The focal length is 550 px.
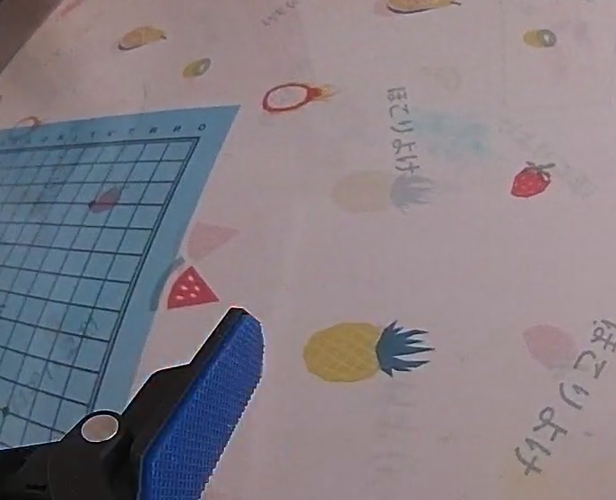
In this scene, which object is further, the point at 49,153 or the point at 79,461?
the point at 49,153

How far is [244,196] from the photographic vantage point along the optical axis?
0.343m

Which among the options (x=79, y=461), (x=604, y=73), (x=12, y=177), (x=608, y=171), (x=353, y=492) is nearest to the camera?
(x=79, y=461)

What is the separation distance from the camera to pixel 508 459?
0.690ft

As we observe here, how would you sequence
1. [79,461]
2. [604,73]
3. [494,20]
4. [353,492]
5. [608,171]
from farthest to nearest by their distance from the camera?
[494,20] → [604,73] → [608,171] → [353,492] → [79,461]

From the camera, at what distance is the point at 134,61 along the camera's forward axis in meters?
0.495

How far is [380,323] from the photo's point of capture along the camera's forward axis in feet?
0.873

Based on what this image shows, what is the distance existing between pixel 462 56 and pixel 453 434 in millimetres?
272

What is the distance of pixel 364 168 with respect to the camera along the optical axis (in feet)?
1.083

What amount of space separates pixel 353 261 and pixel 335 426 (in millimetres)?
91

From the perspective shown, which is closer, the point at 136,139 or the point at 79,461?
the point at 79,461

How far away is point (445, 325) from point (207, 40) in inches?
14.02

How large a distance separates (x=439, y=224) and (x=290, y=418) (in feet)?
0.424

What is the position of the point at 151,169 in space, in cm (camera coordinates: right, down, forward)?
(-11.4, -5.4, 38.5)

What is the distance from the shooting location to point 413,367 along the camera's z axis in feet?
0.815

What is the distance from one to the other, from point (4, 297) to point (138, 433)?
32.9 cm

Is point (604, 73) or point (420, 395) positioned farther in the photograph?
point (604, 73)

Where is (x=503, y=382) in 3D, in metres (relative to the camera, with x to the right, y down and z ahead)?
(0.084, 0.061, 0.231)

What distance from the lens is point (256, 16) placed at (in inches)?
19.04

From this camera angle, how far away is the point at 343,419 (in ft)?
0.799

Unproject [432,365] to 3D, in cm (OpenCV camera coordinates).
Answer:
(5.5, 5.4, 24.6)

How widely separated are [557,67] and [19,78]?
56.5 cm

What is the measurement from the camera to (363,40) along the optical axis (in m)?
0.414
